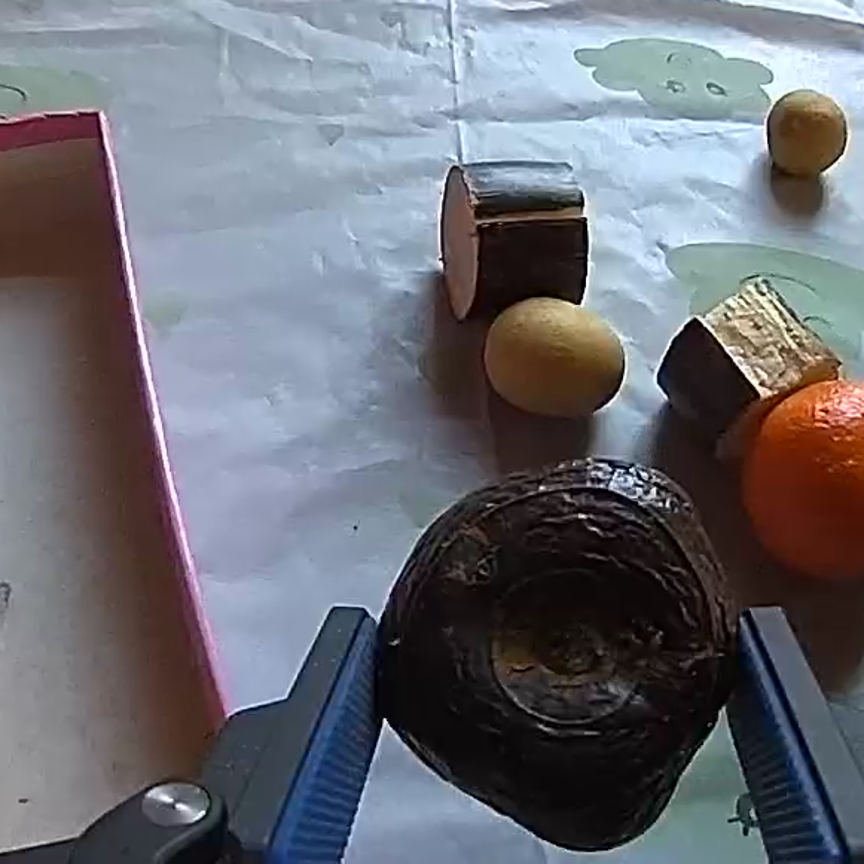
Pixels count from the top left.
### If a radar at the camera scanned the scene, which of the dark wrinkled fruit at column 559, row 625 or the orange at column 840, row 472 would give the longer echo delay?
the orange

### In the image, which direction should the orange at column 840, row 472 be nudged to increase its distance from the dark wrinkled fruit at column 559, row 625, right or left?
right

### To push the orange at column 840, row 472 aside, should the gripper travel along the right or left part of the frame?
right

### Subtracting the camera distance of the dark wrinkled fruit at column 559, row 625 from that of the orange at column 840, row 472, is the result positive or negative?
positive

